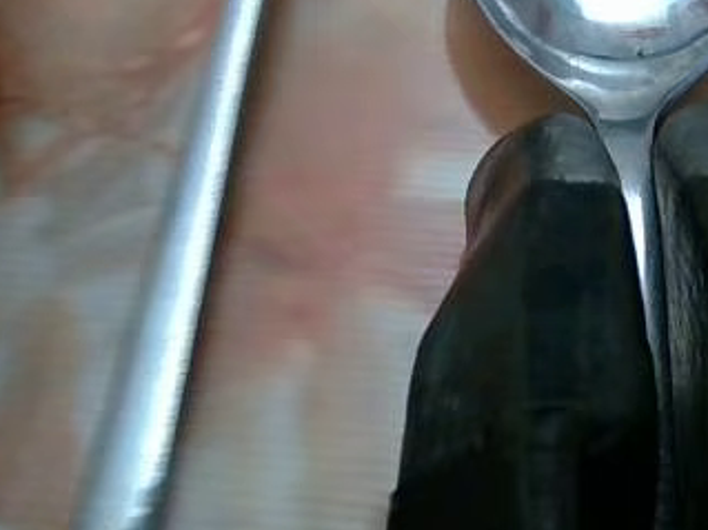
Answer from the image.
Operator: Determine whether pixel column 61, row 180 is located at a distance greater than 20 cm from the camera.
(A) Yes
(B) No
Robot: (B)
Operator: how far between pixel column 393, row 271 and pixel column 36, row 329
(A) 4.2 cm
(B) 9.8 cm
(C) 6.4 cm
(D) 2.8 cm
Robot: (A)
Operator: distance camera pixel column 36, row 329
(A) 20.8 cm
(B) 6.2 cm
(C) 11.4 cm
(D) 3.4 cm
Robot: (C)
Operator: Quick one: depth of pixel column 183, row 344?
(A) 7.4 cm
(B) 10.9 cm
Robot: (B)
Operator: Camera-to-pixel column 393, row 271 range?
(A) 7.2 cm
(B) 16.9 cm
(C) 11.0 cm
Robot: (C)
Operator: Estimate depth: pixel column 41, row 524.
(A) 10.7 cm
(B) 18.9 cm
Robot: (A)
